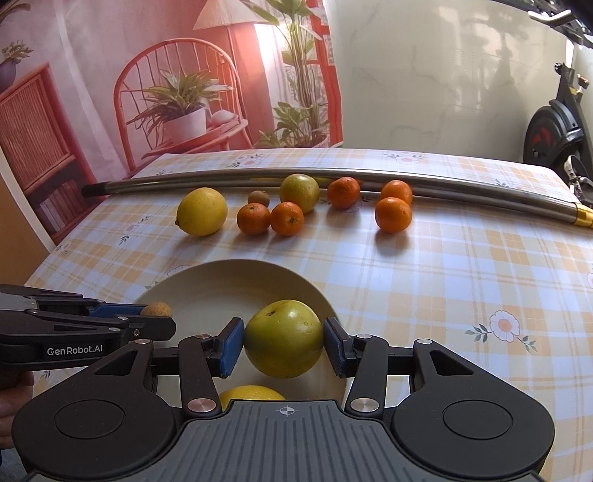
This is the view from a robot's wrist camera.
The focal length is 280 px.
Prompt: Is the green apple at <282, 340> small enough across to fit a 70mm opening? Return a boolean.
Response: True

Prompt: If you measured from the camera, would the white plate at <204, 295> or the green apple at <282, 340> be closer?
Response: green apple

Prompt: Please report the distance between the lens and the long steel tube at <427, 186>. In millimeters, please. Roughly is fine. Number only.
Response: 289

